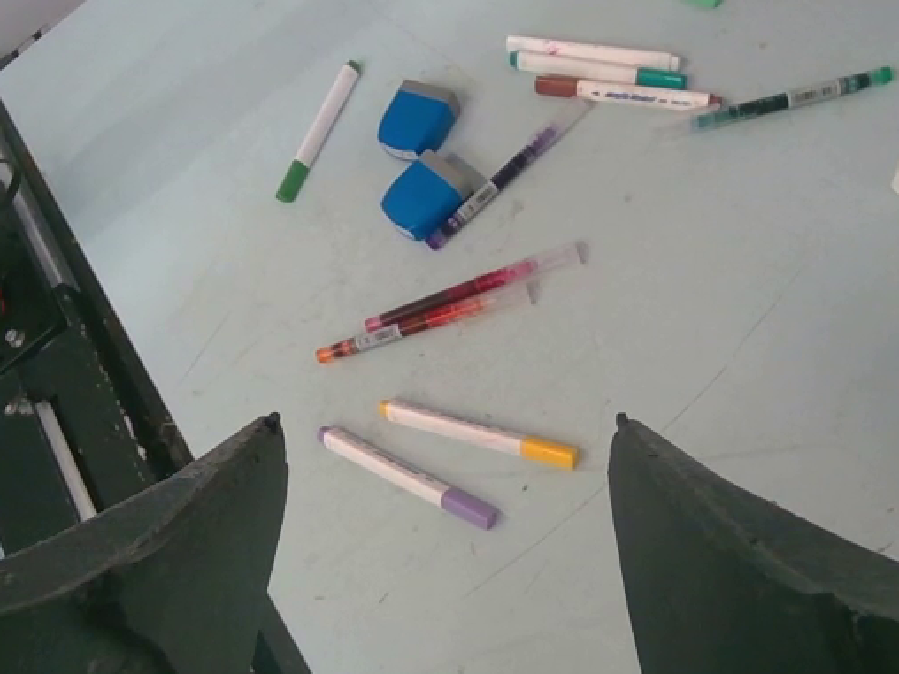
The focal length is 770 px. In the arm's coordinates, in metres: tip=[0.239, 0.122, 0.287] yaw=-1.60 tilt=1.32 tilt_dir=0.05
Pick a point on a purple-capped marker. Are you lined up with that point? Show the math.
Purple-capped marker: pixel (450, 497)
Spot straight below the gripper: (606, 588)
Gap right in the image ≈ -0.081 m
Gap up in the image ≈ 0.051 m
Image right, in the arm's axes = (cos(yaw), sin(yaw)) = (cos(-1.60), sin(-1.60)) = (-0.029, -1.000)
Image up, in the arm's axes = (-sin(yaw), cos(yaw)) = (1.000, -0.029)
Move = gap right × image right + gap up × image up = -0.081 × (-0.029, -1.000) + 0.051 × (1.000, -0.029) = (0.053, 0.080) m
New position = tip + move = (0.239, 0.122) + (0.053, 0.080) = (0.292, 0.202) m
Length of the move = √(0.053² + 0.080²) = 0.096 m
Lined up (within 0.02 m)? 0.096 ≥ 0.02, so no
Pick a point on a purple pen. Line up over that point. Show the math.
Purple pen: pixel (549, 135)
Spot straight below the gripper: (606, 588)
Gap right in the image ≈ -0.011 m
Gap up in the image ≈ 0.287 m
Image right, in the arm's axes = (cos(yaw), sin(yaw)) = (cos(-1.60), sin(-1.60)) = (-0.029, -1.000)
Image up, in the arm's axes = (-sin(yaw), cos(yaw)) = (1.000, -0.029)
Move = gap right × image right + gap up × image up = -0.011 × (-0.029, -1.000) + 0.287 × (1.000, -0.029) = (0.287, 0.003) m
New position = tip + move = (0.239, 0.122) + (0.287, 0.003) = (0.526, 0.125) m
Length of the move = √(0.287² + 0.003²) = 0.287 m
Lined up to begin with (within 0.02 m)? 0.287 ≥ 0.02, so no
